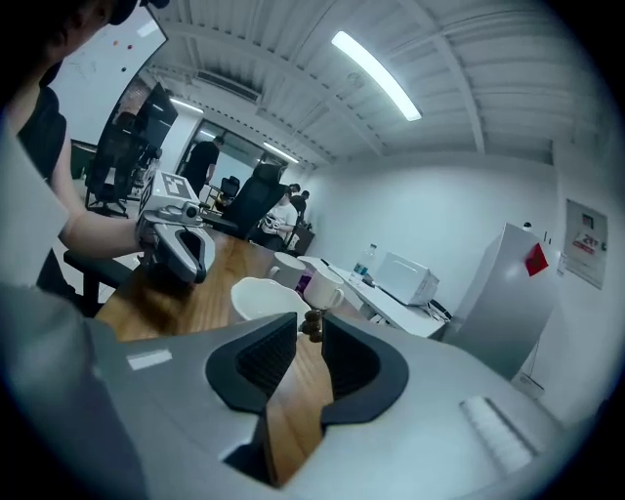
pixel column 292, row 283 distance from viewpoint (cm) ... 32.5
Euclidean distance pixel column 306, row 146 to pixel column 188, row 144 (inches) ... 125.3
